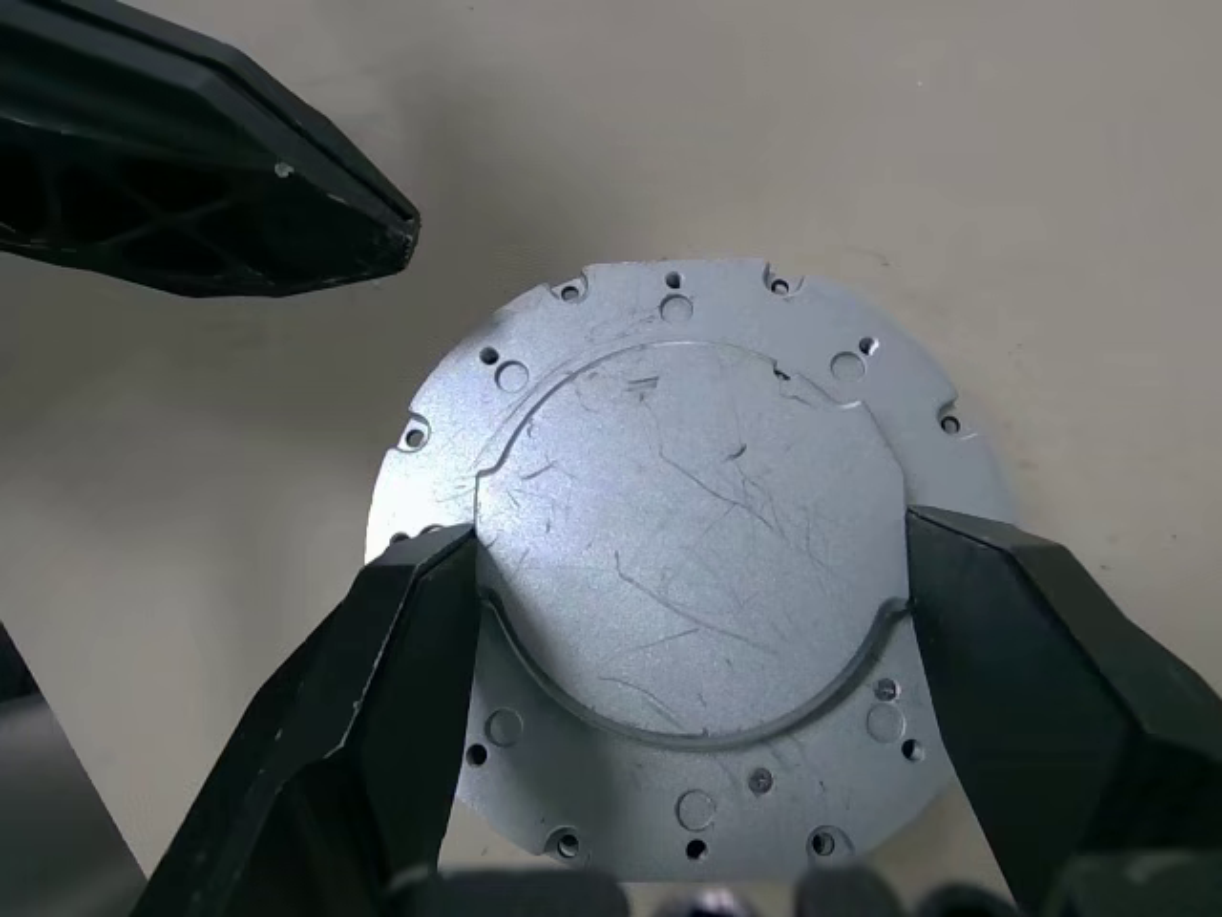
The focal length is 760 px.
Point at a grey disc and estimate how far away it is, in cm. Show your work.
Position in the image: (684, 449)
Edge pixels: (374, 494), (907, 621)
Size in pixels = sqrt((907 - 374)^2 + (621 - 494)^2) = 548 px
Real size ≈ 7.0 cm
Distance from the camera = focal length * real size / size in pixels = 760 * 7.0 / 548 = 9.7 cm
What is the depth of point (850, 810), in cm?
9.0
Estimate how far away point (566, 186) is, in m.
0.146
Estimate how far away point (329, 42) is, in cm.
15.2
